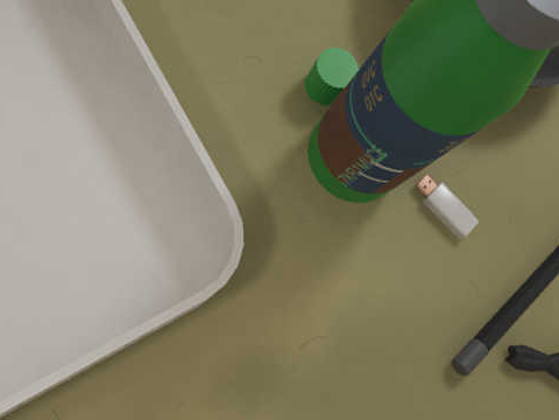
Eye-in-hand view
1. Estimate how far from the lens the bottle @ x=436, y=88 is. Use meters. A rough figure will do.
0.17 meters
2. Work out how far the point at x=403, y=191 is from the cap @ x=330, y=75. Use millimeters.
60 millimeters
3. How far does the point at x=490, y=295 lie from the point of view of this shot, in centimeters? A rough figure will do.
27 centimeters
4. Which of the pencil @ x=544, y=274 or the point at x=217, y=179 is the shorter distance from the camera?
the point at x=217, y=179
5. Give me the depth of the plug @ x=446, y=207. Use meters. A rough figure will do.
0.27 meters
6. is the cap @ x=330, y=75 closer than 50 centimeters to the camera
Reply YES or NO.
YES
